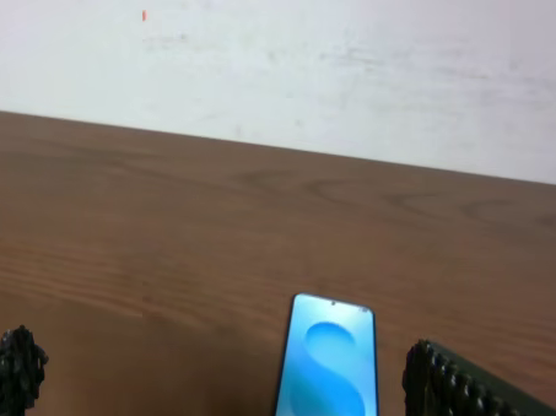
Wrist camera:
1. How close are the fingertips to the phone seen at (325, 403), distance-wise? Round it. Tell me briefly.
Roughly 23cm.
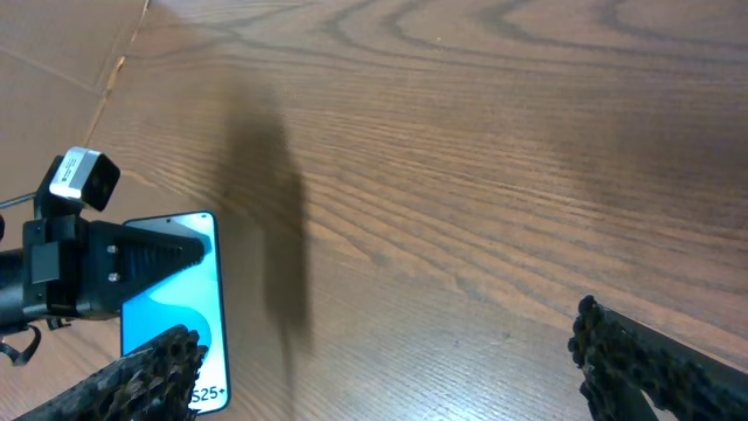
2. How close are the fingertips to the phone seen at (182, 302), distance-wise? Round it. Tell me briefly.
Roughly 25cm.
